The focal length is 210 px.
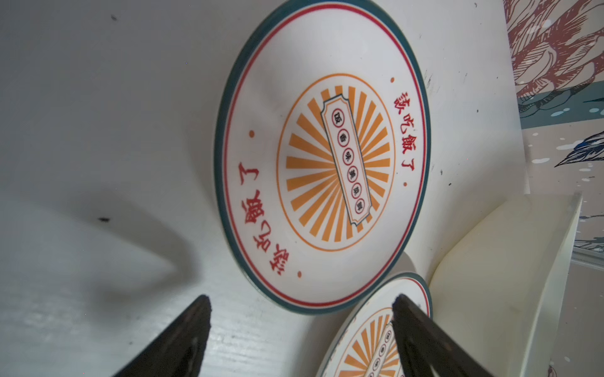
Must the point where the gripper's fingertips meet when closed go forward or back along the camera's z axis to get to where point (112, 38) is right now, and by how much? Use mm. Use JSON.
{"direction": "back", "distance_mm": 17}

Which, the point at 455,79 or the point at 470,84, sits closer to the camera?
the point at 455,79

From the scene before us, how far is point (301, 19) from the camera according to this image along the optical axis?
0.105 m

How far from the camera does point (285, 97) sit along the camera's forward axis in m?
0.114

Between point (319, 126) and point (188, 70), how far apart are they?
72 millimetres

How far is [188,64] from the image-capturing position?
9.2cm

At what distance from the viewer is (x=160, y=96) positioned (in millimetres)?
87

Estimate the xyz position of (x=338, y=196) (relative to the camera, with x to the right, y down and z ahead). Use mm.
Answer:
(26, 8, 148)

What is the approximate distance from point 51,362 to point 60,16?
114 mm

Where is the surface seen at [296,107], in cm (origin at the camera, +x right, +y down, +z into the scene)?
(-0.2, -4.0, 12.0)

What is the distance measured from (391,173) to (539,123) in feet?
1.585

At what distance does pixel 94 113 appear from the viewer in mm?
76

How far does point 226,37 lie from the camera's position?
99mm

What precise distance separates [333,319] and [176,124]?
0.547 ft

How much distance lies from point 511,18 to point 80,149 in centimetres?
50.8

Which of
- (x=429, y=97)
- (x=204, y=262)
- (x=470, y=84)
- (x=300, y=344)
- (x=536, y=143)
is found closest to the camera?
(x=204, y=262)

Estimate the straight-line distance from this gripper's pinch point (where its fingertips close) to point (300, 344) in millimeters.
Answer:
79

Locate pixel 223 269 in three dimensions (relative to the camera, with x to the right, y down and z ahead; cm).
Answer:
(-4.0, 4.2, 11.1)

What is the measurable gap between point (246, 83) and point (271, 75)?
0.017 m

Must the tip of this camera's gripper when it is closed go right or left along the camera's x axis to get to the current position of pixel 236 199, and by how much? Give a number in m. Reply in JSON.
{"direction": "left", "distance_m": 0.029}

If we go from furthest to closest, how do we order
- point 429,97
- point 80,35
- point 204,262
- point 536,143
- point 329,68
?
point 536,143 → point 429,97 → point 329,68 → point 204,262 → point 80,35

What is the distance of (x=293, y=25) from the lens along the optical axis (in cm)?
10.4

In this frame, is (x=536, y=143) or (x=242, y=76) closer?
(x=242, y=76)

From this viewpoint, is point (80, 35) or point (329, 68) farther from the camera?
point (329, 68)

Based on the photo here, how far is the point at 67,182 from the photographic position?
75 millimetres

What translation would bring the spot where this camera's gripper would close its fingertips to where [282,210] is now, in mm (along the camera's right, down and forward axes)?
(-10, -36, 27)

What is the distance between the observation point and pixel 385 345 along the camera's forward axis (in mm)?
210
